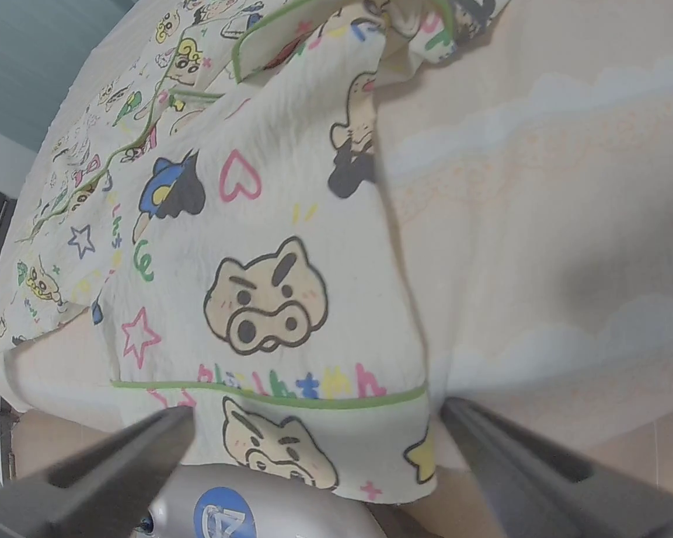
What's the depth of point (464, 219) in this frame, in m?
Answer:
~0.085 meters
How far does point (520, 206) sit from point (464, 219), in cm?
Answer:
~1.7 centimeters
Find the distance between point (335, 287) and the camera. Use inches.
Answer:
~3.8 inches
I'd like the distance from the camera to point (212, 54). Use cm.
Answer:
~17.9 centimeters
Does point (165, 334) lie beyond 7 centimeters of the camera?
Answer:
yes
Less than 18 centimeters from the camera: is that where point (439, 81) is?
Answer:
yes
